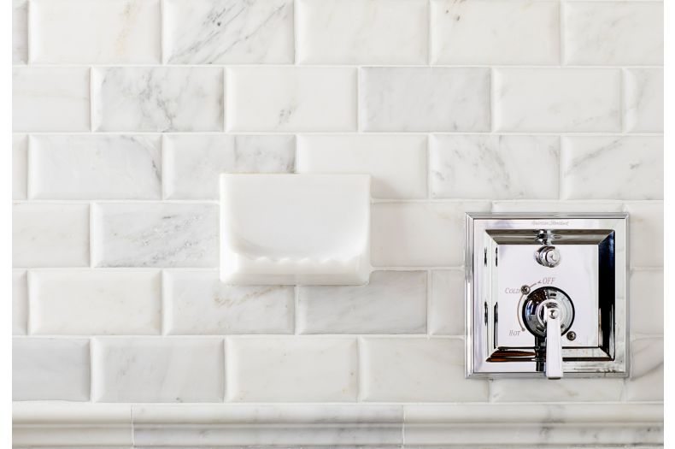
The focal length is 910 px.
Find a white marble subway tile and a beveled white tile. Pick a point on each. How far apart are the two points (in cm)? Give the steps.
White marble subway tile: pixel (424, 98), depth: about 102.7 cm
Beveled white tile: pixel (557, 103), depth: about 103.0 cm
Gap in the image plane: about 15.2 cm
Depth gap = 103.0 - 102.7 = 0.3 cm
Total distance = sqrt(gap in the image plane^2 + depth gap^2) = sqrt(15.2^2 + 0.3^2) = 15.2 cm
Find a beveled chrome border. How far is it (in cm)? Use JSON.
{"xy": [474, 289], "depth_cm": 102.3}
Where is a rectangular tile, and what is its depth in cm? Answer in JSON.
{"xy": [290, 99], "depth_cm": 102.4}
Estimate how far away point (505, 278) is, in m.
1.02
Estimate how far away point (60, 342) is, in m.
1.02
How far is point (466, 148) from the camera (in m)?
1.03
